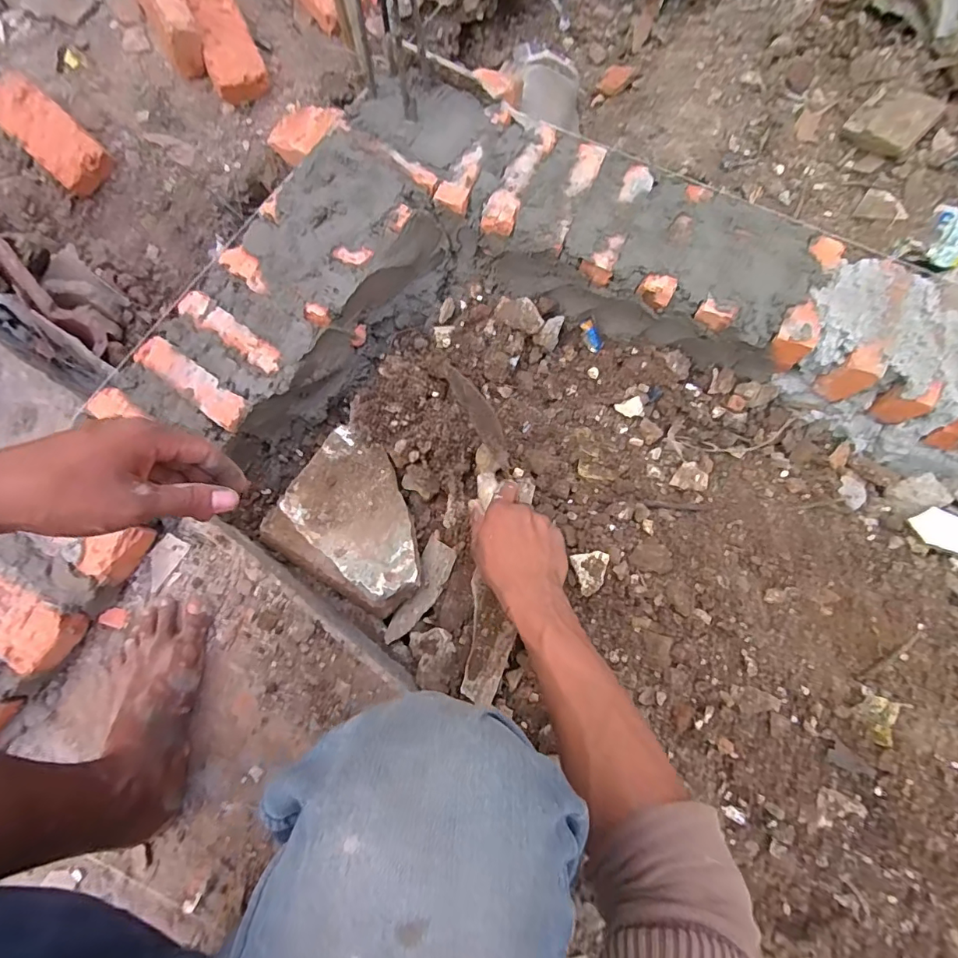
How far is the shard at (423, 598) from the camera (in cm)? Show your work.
Opposite edges: (437, 535), (386, 644)
Real size ≈ 15.9 cm
Size in pixels = √((437 - 386)² + (644 - 535)²) = 120 px
Focal length ≈ 500 px
Depth = focal length × real size / size in pixels = 500 × 15.9 / 120 = 66.2 cm
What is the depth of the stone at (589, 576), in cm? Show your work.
Opposite edges: (589, 552), (589, 597)
Real size ≈ 5.5 cm
Size in pixels = 597 - 552 = 45 px
Depth = focal length × real size / size in pixels = 500 × 5.5 / 45 = 61.1 cm
